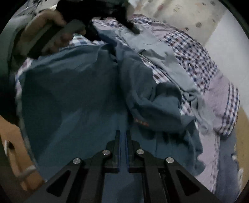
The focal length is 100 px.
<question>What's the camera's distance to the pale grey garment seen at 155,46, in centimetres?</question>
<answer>49.8</answer>
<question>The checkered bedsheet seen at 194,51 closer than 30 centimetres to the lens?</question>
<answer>No</answer>
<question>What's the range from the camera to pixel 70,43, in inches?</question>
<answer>9.9</answer>
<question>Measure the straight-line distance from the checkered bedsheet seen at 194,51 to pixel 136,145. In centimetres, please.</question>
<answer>93.0</answer>
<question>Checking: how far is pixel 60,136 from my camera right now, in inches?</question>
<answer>4.9</answer>
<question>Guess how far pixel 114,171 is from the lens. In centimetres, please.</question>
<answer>6.2</answer>
